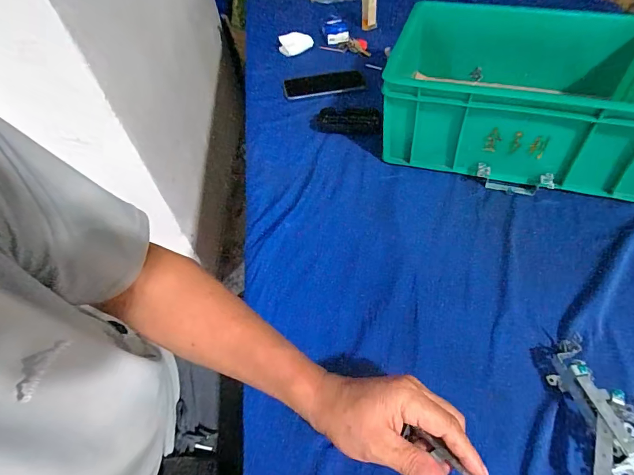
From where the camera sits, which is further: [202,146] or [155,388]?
[202,146]

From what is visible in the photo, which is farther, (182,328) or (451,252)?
(451,252)

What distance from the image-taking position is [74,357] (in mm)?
268

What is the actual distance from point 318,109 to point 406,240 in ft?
1.104

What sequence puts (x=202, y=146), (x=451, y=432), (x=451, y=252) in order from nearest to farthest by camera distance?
(x=451, y=432) → (x=451, y=252) → (x=202, y=146)

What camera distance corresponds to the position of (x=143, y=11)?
1.238 m

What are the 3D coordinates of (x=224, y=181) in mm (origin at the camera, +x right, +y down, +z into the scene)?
(-376, -233, 1568)

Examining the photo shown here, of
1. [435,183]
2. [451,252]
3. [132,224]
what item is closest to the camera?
[132,224]

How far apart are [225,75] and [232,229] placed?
2.138 feet

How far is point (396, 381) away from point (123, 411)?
23.5cm

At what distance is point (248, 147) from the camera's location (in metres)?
0.646

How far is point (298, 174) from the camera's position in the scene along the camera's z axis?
594 millimetres

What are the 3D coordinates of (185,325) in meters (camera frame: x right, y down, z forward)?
(-0.122, 0.083, 0.361)

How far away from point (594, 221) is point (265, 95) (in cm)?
60.7

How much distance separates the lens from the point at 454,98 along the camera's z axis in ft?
1.550

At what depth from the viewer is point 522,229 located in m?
0.488

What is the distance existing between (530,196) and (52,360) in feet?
1.898

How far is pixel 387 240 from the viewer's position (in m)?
0.507

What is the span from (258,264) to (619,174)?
513mm

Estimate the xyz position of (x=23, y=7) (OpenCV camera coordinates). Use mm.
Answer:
(-464, -368, 636)

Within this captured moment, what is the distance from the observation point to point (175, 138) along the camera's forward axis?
1.350 meters

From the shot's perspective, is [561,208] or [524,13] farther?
[524,13]

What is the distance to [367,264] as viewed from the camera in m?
0.485
